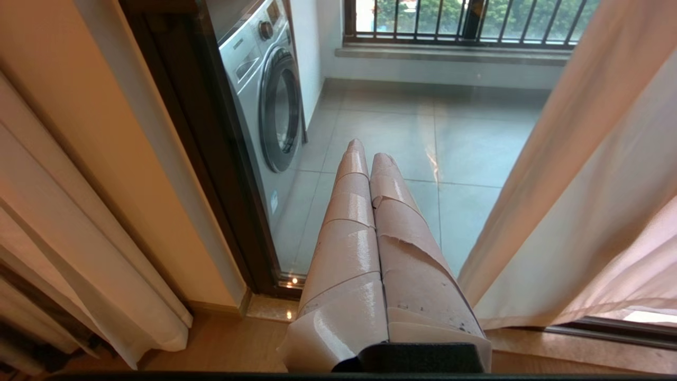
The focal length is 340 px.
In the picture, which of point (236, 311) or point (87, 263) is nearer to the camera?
point (87, 263)

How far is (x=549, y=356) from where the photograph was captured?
3.593ft

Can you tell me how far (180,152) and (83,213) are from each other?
21.8 centimetres

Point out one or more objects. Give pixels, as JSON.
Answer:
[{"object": "black-barred railing", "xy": [454, 21]}]

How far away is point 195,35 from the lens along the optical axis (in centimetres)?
50.6

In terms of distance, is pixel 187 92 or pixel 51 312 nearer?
pixel 187 92

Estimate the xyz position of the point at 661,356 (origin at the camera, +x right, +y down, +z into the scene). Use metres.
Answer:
(1.064, 0.519, 1.094)

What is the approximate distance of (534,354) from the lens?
1.100 m

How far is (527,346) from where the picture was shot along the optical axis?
44.03 inches

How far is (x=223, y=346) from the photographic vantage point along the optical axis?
117.3cm

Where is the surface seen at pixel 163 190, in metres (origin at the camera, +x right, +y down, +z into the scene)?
(-0.349, -0.014, 0.682)

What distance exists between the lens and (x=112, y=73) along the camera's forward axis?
477 mm

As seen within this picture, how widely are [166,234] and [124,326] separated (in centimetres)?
37.8

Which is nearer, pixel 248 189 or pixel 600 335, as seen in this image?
pixel 248 189

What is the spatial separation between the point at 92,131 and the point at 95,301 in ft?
1.565

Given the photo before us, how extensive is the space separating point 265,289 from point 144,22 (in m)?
0.965

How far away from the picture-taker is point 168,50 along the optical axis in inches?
20.86

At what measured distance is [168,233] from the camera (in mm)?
813
